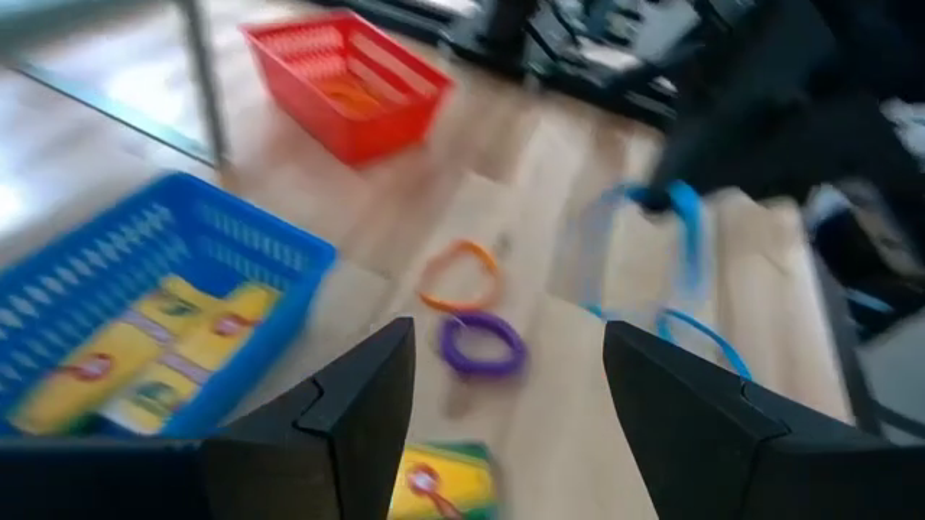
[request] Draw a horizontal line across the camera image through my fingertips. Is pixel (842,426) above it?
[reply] no
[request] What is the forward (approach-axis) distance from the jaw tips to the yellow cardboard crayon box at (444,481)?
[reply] 78 mm
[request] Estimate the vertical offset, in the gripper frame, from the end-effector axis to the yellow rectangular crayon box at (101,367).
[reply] 67 mm down
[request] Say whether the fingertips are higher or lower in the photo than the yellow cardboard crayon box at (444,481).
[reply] higher
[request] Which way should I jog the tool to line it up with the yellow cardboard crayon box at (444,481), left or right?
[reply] left
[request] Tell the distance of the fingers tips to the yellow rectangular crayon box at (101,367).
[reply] 218 mm
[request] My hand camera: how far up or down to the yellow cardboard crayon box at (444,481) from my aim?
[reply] 120 mm down
